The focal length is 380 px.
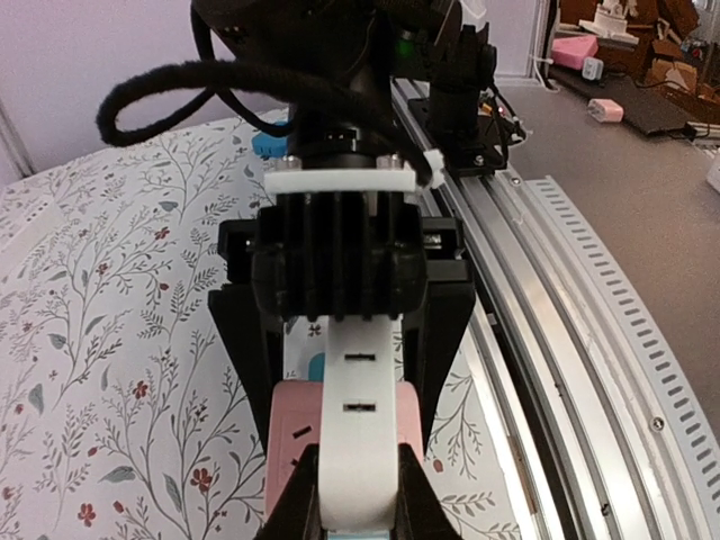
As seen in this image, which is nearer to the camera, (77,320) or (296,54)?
(296,54)

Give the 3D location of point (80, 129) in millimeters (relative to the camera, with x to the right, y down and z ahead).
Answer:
(-519, -253, 563)

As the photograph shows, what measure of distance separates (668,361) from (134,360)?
0.424 meters

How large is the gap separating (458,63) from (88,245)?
0.451m

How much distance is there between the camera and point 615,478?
0.180 metres

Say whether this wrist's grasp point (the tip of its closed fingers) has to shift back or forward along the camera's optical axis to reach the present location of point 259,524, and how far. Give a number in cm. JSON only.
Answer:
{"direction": "forward", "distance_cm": 9.2}

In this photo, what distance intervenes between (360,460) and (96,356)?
298mm

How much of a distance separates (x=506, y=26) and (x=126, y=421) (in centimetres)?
75.1

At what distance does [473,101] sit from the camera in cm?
40.5

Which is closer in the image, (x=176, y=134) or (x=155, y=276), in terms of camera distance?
(x=155, y=276)

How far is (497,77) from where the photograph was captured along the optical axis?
60.8cm

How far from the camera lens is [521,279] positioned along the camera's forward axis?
296 mm

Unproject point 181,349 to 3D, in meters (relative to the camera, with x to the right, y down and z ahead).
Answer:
(-0.135, 0.065, 0.271)

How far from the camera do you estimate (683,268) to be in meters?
0.287

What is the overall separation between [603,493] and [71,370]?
1.346 feet

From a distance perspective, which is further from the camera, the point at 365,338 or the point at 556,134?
the point at 556,134

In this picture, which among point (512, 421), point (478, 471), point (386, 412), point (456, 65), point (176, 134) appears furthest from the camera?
point (176, 134)

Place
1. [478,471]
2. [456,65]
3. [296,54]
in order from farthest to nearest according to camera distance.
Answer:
[456,65]
[478,471]
[296,54]

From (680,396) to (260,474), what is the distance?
303 millimetres

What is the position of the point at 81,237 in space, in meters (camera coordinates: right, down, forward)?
(-0.328, -0.032, 0.377)

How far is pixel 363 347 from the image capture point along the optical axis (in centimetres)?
9.0

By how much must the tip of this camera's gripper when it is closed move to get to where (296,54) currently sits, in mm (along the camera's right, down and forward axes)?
(-21, -124, 23)

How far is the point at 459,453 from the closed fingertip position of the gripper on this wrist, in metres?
0.145

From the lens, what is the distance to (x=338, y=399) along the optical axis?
81 mm

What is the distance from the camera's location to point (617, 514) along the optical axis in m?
0.164

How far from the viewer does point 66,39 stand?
1.443 feet

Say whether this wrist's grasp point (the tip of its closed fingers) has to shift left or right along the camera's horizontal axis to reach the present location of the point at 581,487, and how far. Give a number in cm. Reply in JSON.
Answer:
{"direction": "right", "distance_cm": 13.8}
